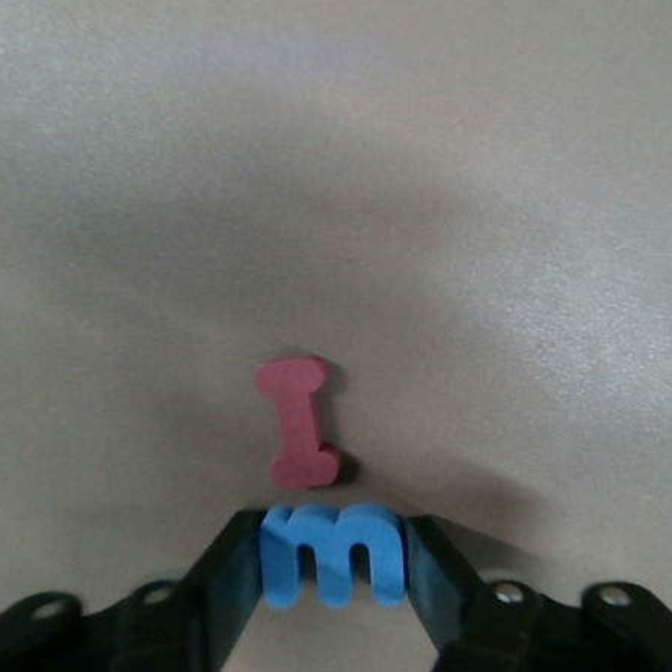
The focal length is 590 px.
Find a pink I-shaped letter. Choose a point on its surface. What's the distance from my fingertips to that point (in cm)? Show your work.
Where the fingertips would meet: pixel (336, 535), depth ≈ 16.4 cm
Pink I-shaped letter: pixel (308, 462), depth ≈ 13.7 cm
Ahead = object depth − fingertip depth = 13.7 − 16.4 = -2.7 cm
Right of the fingertips ≈ -0.5 cm
Down from the fingertips ≈ -2.7 cm
Straight-line distance = √(ahead² + right² + down²) = √((-2.7)² + (-0.5)² + (-2.7)²) = 3.9 cm
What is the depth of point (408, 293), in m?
0.138
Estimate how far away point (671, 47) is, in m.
0.128
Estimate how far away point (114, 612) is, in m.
0.117
